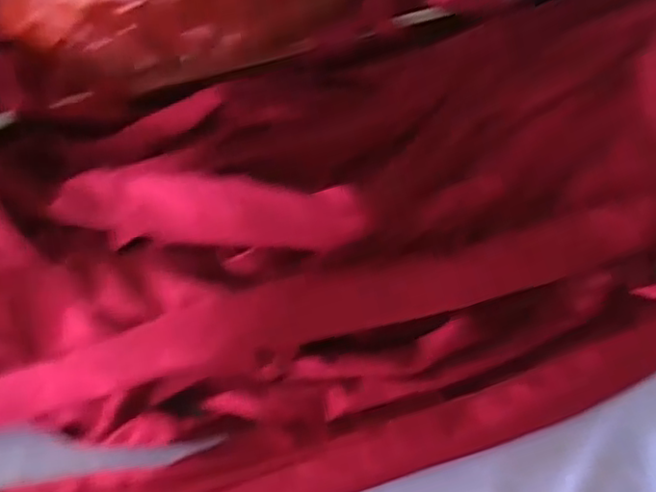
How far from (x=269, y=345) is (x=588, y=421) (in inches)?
7.01

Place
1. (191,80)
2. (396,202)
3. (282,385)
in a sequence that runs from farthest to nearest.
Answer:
(191,80), (396,202), (282,385)

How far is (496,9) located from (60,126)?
0.362 m

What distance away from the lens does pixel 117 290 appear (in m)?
0.341

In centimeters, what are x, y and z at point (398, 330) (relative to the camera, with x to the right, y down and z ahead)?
(3.8, 4.6, 35.2)

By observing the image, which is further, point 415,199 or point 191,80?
point 191,80

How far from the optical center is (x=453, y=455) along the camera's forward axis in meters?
0.330

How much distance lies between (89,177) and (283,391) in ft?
0.561

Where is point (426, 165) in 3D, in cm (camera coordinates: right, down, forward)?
(6.1, -5.0, 40.3)

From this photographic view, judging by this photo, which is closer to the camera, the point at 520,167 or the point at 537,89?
the point at 520,167

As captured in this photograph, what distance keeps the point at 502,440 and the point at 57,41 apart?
44.8 cm

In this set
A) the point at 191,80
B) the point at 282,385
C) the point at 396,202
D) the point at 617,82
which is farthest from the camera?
the point at 191,80

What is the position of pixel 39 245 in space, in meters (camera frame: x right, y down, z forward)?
(-0.162, -0.001, 0.356)

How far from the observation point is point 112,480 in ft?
1.098

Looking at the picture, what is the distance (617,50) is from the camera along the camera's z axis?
0.459 metres

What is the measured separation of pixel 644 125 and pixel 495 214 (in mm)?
122

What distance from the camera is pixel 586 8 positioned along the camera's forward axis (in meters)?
0.513

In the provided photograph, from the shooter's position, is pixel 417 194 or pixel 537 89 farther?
pixel 537 89

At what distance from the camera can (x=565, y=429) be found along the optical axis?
34.9cm

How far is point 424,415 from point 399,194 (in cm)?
12.9

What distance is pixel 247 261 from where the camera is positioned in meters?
0.342

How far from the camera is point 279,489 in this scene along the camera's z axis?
1.052 feet

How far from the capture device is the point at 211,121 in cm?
41.8
